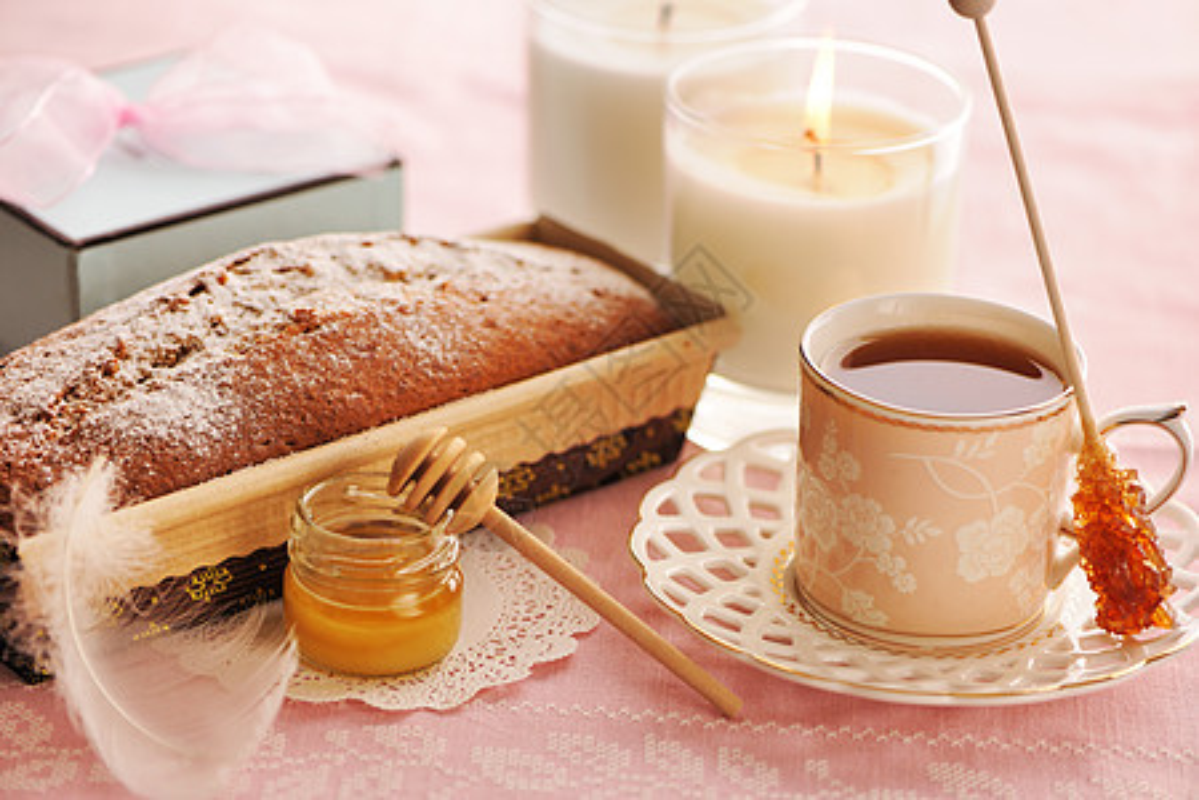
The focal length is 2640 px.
The glass jar of honey located at (369, 580) measures 1.7 inches across.
To grasp the floral pattern teacup located at (936, 489), the gripper must open about 3.2 inches.
Along the camera's viewing axis, the white lace doily located at (486, 636) is 25.3 inches out.
Between the glass candle holder located at (803, 201) and the floral pattern teacup located at (936, 489), the more distant from the lens is the glass candle holder.
